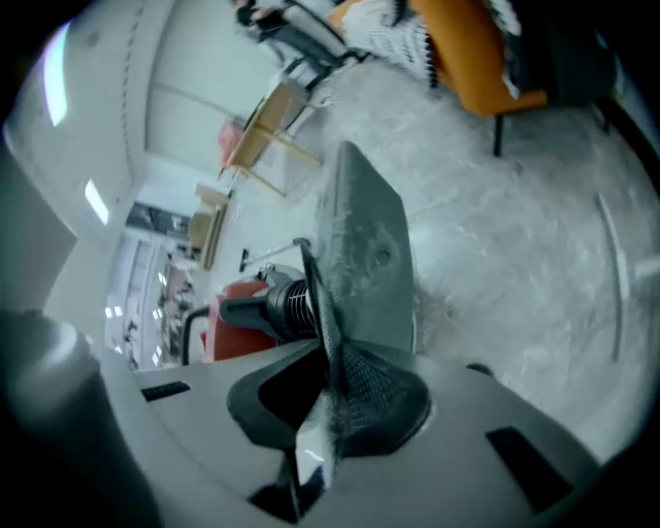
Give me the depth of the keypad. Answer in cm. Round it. I don't see any keypad in this image.
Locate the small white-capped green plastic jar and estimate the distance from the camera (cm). I don't see any small white-capped green plastic jar in this image.
Taking the black ribbed nozzle at (289, 302) as the closer one, how much farther is the spot at pixel (259, 171), in cm? Round it. The spot at pixel (259, 171) is 189 cm farther back.
Can you estimate how far the spot at pixel (396, 140) is from the spot at pixel (447, 218), in cm? Round it. It's about 42 cm.
